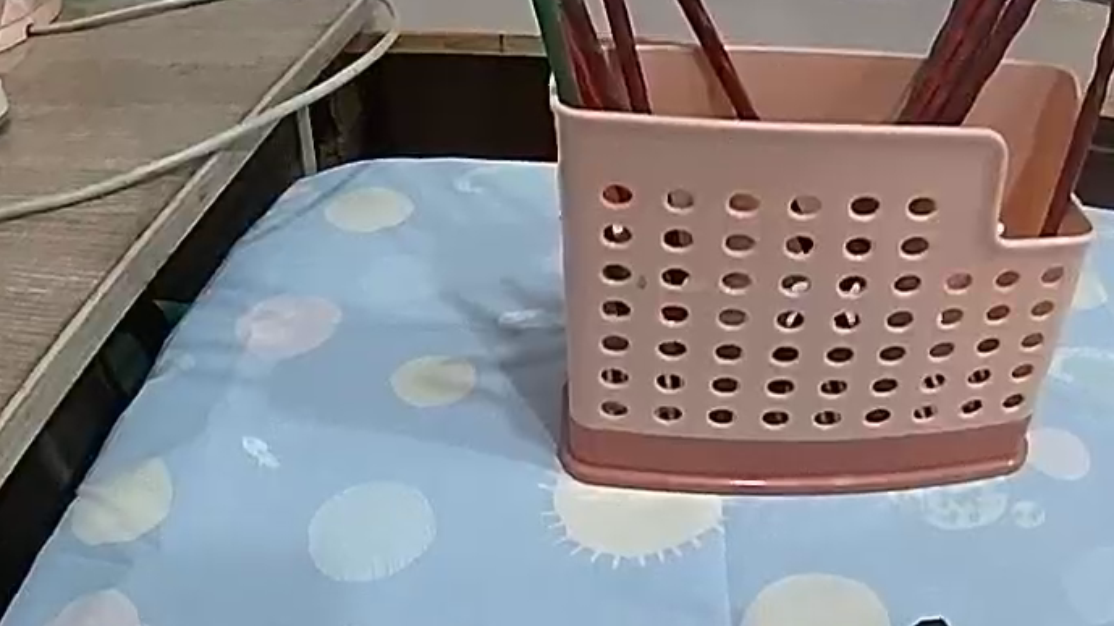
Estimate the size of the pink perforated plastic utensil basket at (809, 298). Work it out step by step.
Actual size ≈ 15.8 cm
Edges: (823, 52), (823, 489)
Apparent size = 489 - 52 = 437 px
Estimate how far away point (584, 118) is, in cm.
28.1
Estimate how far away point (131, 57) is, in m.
0.553
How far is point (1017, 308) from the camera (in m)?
0.312
